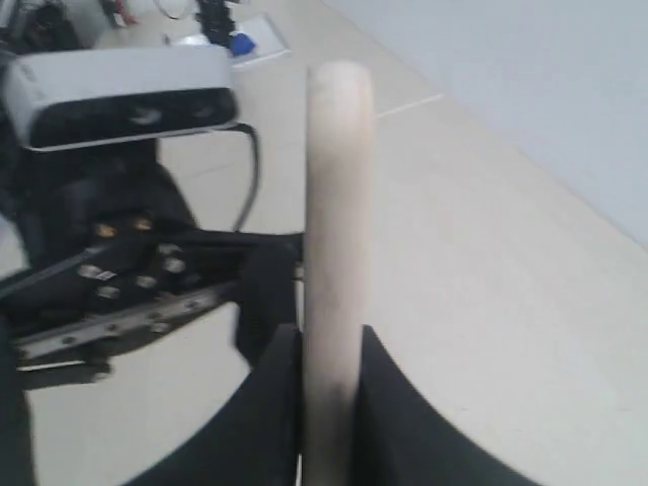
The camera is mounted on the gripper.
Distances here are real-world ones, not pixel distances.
the point at (206, 140) → the point at (564, 379) length = 0.681 meters.
Euclidean the point at (507, 264)–the point at (535, 42) = 0.251 meters.
distant one of the point at (206, 140), the point at (472, 229) = The point at (206, 140).
direct distance the point at (544, 85)–the point at (472, 229) = 0.179 meters.
depth of the point at (535, 42) = 0.552 meters.
nearer item, the point at (564, 379) vs the point at (507, 264) = The point at (564, 379).
